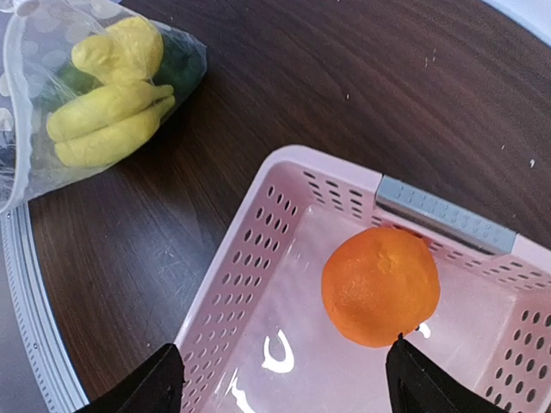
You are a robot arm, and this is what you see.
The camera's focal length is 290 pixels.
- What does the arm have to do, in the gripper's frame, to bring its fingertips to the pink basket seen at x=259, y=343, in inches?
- 0.7 inches to the left / 4.2 inches down / 3.7 inches forward
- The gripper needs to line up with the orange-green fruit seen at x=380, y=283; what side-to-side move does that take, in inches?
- 2.0 inches to the right
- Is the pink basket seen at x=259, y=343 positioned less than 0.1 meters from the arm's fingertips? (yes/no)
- no
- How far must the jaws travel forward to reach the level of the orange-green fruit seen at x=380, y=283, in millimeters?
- 51 millimeters
